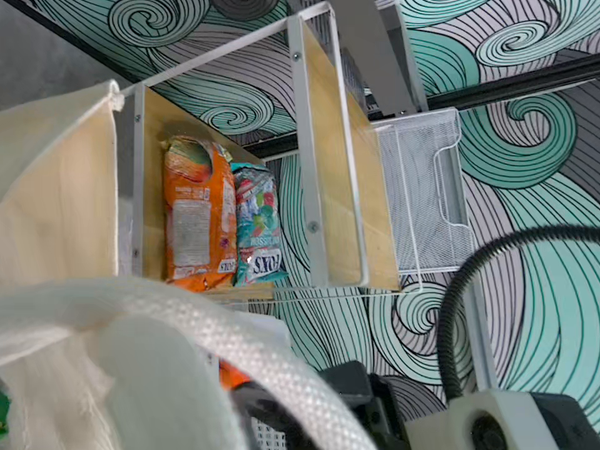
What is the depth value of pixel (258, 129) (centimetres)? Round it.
95 cm
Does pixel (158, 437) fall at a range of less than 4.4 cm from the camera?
nope
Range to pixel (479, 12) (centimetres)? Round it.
66 cm
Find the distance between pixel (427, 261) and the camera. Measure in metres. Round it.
0.81 m
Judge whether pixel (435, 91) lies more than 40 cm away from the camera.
yep
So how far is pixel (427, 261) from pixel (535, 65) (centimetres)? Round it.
37 cm
